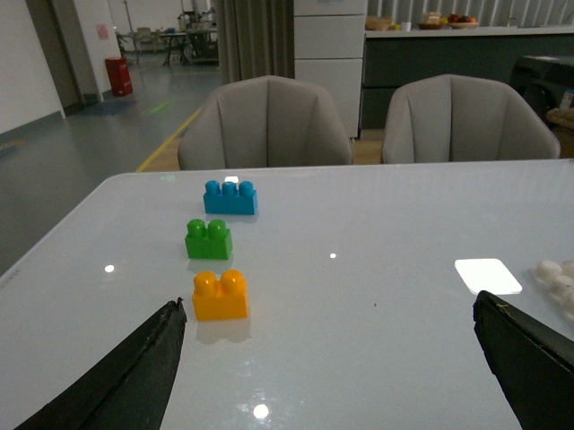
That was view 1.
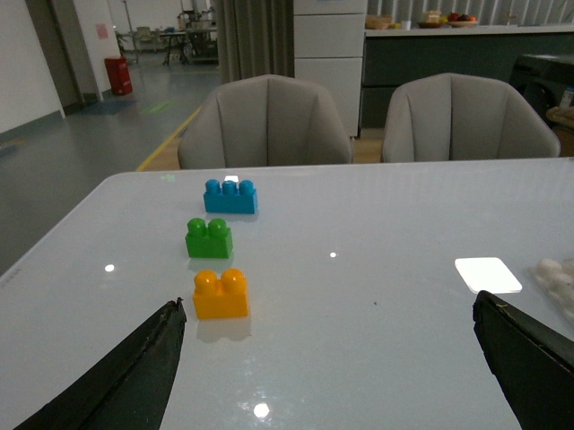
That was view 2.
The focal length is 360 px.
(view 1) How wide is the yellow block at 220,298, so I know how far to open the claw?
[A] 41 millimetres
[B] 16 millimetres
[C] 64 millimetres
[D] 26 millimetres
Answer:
C
